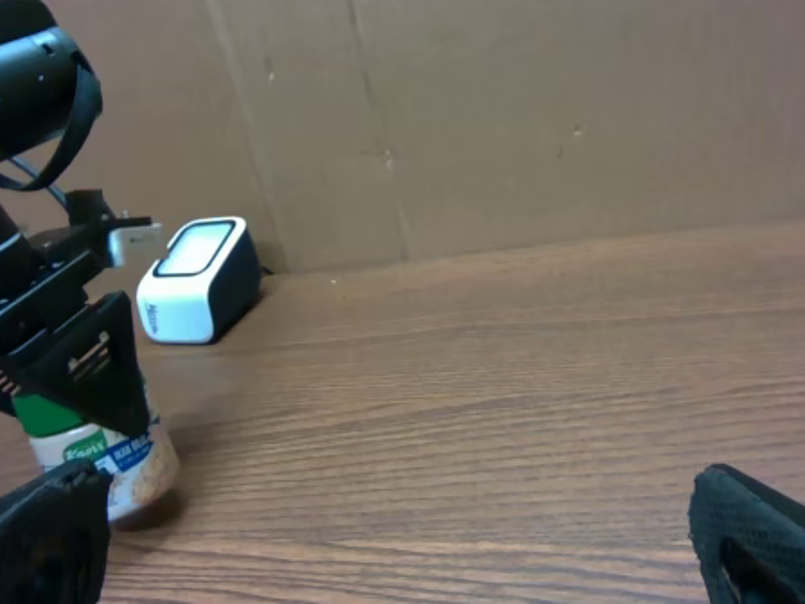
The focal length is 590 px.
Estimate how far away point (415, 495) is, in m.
0.342
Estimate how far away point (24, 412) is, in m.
0.304
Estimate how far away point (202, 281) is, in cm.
55.7
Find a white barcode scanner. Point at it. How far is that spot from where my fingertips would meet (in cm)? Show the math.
Where the fingertips would meet: pixel (412, 492), depth: about 9.5 cm
White barcode scanner: pixel (196, 295), depth: about 55.0 cm
Forward = object depth - fingertip depth = 55.0 - 9.5 = 45.5 cm
Right of the fingertips: about -20.5 cm
Down from the fingertips: about -1.8 cm
Total distance = sqrt(forward^2 + right^2 + down^2) = sqrt(45.5^2 + (-20.5)^2 + (-1.8)^2) = 49.9 cm
